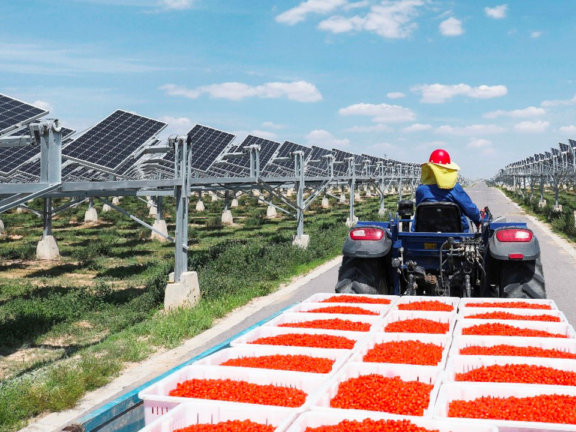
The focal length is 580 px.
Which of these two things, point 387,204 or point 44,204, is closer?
point 44,204

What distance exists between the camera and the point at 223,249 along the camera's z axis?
17674 mm

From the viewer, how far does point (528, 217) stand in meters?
34.6

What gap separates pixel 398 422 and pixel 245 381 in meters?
1.13

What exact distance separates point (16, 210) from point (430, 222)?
3945 centimetres

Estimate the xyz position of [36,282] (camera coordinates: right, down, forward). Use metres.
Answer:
(-6.22, 1.64, 14.30)

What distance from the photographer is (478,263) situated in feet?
24.3

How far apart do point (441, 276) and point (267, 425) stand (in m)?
4.66

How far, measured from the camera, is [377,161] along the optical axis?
183 ft

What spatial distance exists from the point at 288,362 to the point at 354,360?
0.46 meters

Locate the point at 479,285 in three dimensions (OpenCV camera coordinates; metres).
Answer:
(2.57, 0.93, 7.93)

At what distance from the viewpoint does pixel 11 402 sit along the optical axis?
574 cm

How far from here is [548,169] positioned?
4607cm

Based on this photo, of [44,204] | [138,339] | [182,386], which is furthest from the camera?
[44,204]

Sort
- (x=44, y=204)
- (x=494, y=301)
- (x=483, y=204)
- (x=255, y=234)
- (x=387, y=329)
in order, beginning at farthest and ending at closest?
(x=483, y=204) > (x=255, y=234) > (x=44, y=204) > (x=494, y=301) > (x=387, y=329)

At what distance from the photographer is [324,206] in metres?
45.4

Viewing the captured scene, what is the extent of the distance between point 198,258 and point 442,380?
1317cm

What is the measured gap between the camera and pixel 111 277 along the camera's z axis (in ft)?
48.6

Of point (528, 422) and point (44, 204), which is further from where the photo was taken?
point (44, 204)

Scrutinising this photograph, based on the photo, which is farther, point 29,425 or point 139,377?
point 139,377

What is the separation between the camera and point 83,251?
18.6 m

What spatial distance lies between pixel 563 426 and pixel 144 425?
2165 mm

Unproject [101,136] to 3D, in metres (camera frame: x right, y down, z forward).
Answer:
(-5.81, -2.47, 17.98)
